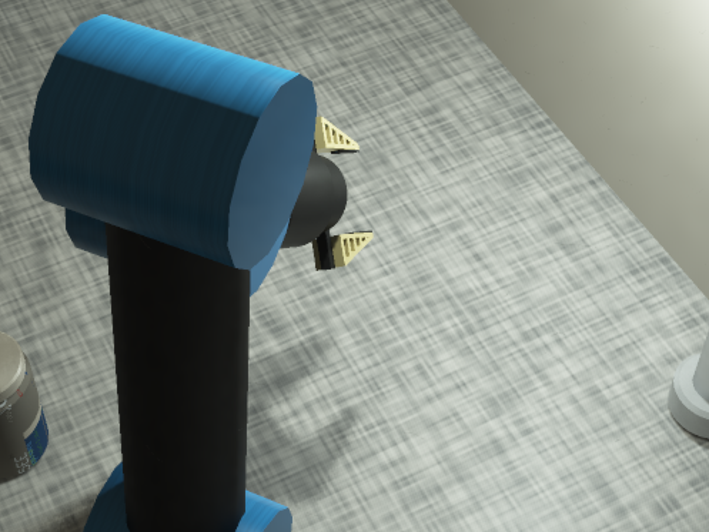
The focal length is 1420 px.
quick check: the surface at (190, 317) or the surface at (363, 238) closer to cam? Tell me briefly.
The surface at (190, 317) is closer.
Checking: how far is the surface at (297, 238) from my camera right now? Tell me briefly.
Around 0.972m.
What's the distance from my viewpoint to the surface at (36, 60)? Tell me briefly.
I'd estimate 1.518m.
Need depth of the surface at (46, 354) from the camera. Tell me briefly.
It's 1.271m away.
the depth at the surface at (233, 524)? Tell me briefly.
Looks like 0.909m.
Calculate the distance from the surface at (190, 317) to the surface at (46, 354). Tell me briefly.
I'd say 0.550m.
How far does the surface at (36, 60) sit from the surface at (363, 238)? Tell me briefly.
0.600m
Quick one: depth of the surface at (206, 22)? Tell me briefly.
Somewhere near 1.559m.
